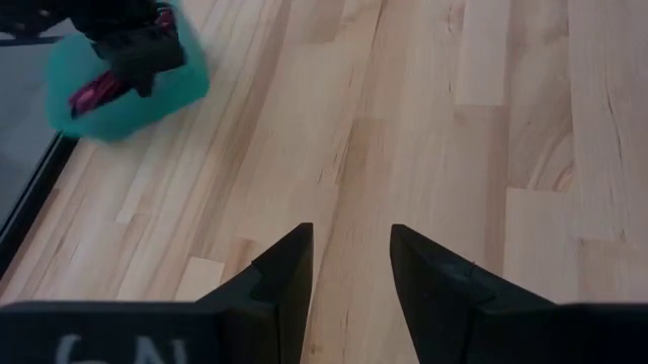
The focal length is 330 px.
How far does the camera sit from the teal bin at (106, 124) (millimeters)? 384
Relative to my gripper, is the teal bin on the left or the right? left
